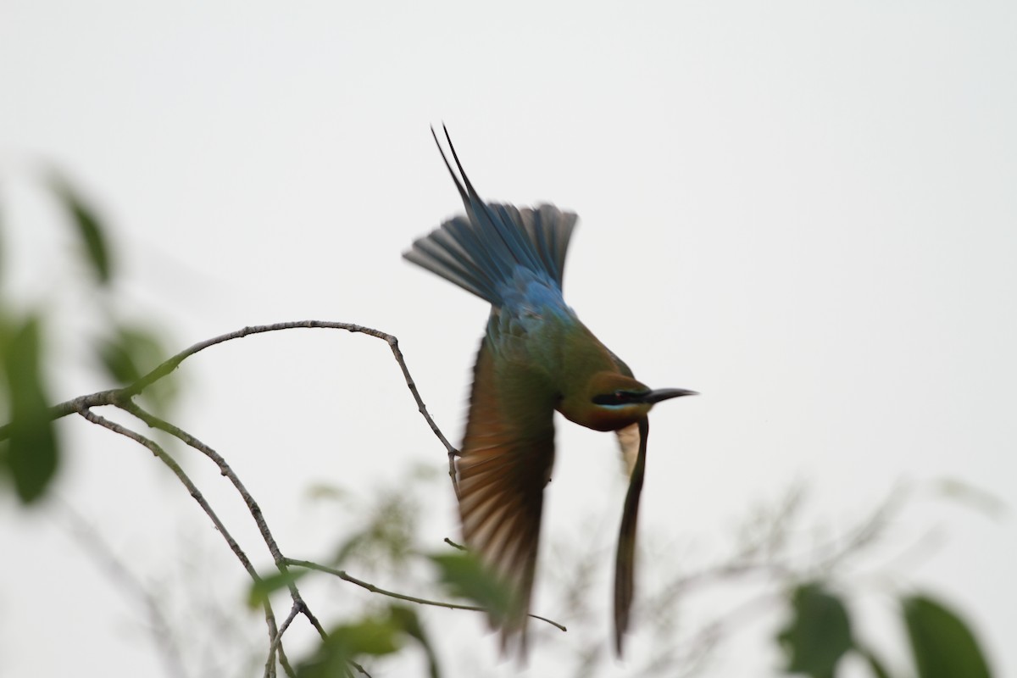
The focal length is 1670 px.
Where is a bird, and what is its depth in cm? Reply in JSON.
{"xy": [529, 389], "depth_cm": 68.8}
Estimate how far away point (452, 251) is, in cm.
76.2
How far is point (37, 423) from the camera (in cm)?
33.5
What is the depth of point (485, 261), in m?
0.761
